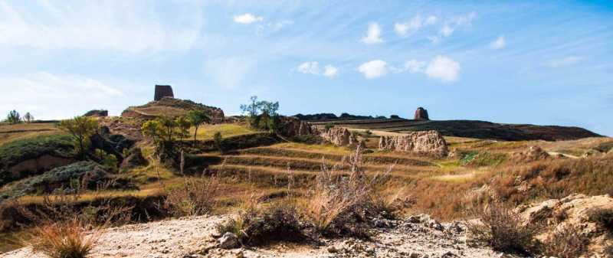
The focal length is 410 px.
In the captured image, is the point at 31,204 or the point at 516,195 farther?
the point at 31,204

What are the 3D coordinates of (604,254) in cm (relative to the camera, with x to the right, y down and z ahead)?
(464, 195, 637)

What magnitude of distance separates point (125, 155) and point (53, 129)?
27528 millimetres

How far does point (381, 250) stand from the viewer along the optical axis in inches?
207

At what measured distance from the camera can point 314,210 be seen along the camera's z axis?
597 centimetres

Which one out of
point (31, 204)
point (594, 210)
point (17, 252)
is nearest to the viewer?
point (17, 252)

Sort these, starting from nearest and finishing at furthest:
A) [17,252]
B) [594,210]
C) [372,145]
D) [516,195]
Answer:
[17,252], [594,210], [516,195], [372,145]

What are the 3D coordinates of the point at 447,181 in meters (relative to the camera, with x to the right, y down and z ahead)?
(9.52, 3.53, 27.77)

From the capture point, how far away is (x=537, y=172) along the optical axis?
15727 mm

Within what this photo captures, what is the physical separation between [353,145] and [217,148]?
19.7 meters

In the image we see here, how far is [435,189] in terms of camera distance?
24266 millimetres

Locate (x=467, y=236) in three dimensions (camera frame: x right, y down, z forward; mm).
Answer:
(2633, 1751, 6691)

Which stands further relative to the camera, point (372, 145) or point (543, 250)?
point (372, 145)

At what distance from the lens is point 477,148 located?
45.7 metres

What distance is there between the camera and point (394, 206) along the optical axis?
822 cm

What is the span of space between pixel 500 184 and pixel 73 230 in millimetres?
15742

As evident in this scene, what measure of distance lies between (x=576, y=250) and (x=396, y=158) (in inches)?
1530

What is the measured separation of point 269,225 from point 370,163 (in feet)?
129

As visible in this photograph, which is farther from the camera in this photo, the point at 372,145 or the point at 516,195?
the point at 372,145

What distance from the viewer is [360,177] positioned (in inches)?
281

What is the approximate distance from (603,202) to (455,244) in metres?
4.12

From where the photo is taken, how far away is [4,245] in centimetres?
1584

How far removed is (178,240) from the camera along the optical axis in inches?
210
